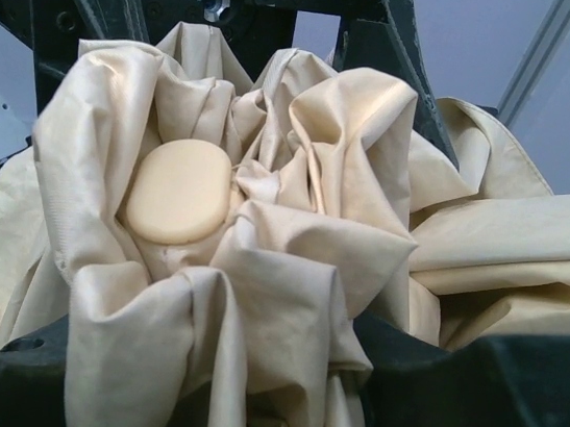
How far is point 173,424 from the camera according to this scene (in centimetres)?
6.2

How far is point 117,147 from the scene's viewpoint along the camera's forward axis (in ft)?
0.23

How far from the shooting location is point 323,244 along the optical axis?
70mm

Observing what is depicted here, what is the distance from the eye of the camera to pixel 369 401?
51 millimetres

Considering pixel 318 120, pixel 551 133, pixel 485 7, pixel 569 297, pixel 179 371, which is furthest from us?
pixel 551 133

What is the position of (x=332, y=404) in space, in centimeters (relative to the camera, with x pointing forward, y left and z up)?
(6.5, -0.7, -2.7)

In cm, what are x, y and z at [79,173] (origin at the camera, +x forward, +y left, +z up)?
(6.3, 3.0, 0.6)

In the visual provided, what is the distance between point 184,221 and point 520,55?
87.5 centimetres

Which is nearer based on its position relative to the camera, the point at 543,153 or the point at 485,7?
the point at 485,7

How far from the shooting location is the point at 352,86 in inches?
3.50

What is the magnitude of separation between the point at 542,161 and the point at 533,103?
105 millimetres

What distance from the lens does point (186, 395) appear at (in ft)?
0.20

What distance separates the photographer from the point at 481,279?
4.82 inches

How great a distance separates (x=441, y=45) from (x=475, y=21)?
0.06 m

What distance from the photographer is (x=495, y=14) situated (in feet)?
2.42

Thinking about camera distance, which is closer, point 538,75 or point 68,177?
point 68,177

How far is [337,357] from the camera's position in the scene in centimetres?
6.8

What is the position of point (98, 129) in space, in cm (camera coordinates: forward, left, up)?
(6.8, 2.9, 1.3)

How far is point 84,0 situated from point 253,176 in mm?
79

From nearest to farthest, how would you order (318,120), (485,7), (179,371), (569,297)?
1. (179,371)
2. (318,120)
3. (569,297)
4. (485,7)

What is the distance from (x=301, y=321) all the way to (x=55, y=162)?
0.04 metres

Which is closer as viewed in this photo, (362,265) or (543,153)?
(362,265)

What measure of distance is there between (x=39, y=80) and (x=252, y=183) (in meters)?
0.11
